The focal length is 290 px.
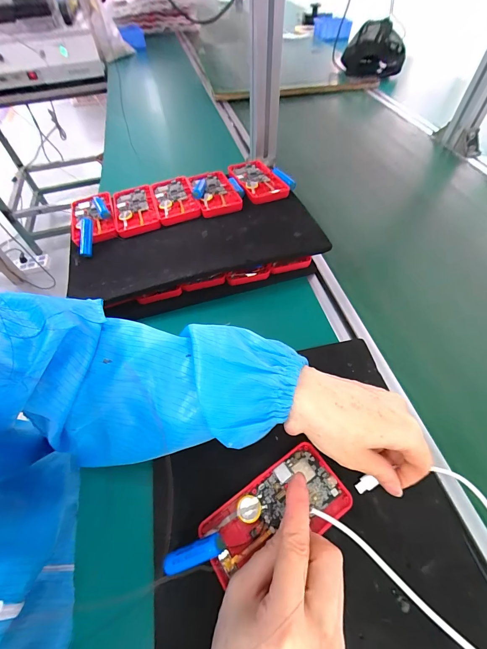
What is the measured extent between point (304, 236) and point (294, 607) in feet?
1.194

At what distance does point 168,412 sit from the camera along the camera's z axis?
240 mm

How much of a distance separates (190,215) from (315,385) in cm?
31.4

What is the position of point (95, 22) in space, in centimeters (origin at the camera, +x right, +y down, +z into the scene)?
(-48.6, -99.5, 95.5)

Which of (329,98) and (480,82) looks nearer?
(480,82)

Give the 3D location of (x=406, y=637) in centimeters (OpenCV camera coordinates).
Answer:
(11.6, 22.3, 20.6)

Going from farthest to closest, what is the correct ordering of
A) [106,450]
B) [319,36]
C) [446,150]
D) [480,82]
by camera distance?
1. [319,36]
2. [446,150]
3. [480,82]
4. [106,450]

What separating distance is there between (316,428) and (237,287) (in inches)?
9.32

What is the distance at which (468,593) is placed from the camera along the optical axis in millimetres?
217

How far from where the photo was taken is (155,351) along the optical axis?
9.76 inches

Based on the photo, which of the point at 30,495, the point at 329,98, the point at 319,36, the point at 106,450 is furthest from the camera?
the point at 319,36

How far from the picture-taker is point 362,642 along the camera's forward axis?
8.11 inches

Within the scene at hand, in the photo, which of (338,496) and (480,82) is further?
(480,82)

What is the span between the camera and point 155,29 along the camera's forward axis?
42.33 inches

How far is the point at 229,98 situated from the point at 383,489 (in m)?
0.960

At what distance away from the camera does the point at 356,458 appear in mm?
222

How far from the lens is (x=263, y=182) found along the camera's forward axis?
0.461m

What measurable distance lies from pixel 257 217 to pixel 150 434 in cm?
32.2

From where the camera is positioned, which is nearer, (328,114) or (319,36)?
(328,114)

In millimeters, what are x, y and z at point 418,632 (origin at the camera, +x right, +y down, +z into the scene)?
(125, 220, 207)

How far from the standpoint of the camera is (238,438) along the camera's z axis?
0.226 metres

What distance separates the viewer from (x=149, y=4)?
3.173 feet

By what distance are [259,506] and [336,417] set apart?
0.109 metres
